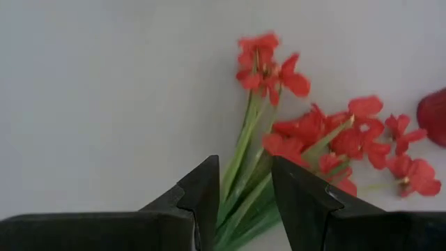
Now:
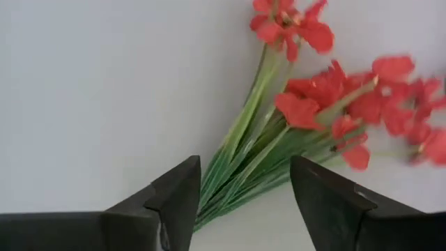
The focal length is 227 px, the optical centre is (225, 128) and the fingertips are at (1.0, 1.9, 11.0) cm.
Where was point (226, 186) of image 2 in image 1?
[222, 229]
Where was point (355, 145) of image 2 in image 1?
[342, 179]
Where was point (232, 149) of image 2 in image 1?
[226, 190]
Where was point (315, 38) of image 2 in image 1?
[293, 85]
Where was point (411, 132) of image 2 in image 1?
[393, 165]
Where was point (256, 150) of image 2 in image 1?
[249, 189]
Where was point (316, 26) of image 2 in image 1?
[293, 75]
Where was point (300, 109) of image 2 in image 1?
[286, 147]
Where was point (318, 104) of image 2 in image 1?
[302, 143]
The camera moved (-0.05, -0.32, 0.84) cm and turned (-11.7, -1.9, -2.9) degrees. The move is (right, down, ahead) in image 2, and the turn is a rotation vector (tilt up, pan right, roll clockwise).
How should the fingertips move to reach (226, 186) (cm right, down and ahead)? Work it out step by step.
In image 1: (222, 229)
Lens distortion: small
Corrected for the turn = (222, 229) rotated by (11.7, 1.9, 2.9) degrees = (226, 177)
Shift in y = 177 - 186 = -9 px, too small to triangulate
Estimated depth ≈ 15.9 cm
Right of the camera = (x - centre x) × depth / focal length = (226 - 225) × 15.9 / 227 = 0.1 cm
Down from the camera = (y - centre y) × depth / focal length = (186 - 128) × 15.9 / 227 = 4.1 cm
Offset = (right, down, depth) - fingertips = (0.1, 4.1, 15.9) - (1.0, 1.9, 11.0) = (-0.9, 2.2, 4.9) cm
Would closing now pinch that exact spot? no
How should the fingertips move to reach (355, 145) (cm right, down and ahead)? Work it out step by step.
In image 1: (342, 179)
Lens distortion: small
Corrected for the turn = (342, 179) rotated by (11.7, 1.9, 2.9) degrees = (347, 138)
Shift in x = 347 - 355 = -8 px, too small to triangulate
Estimated depth ≈ 15.0 cm
Right of the camera = (x - centre x) × depth / focal length = (355 - 225) × 15.0 / 227 = 8.6 cm
Down from the camera = (y - centre y) × depth / focal length = (145 - 128) × 15.0 / 227 = 1.1 cm
Offset = (right, down, depth) - fingertips = (8.6, 1.1, 15.0) - (1.0, 1.9, 11.0) = (7.6, -0.8, 4.0) cm
Would closing now pinch that exact spot? no
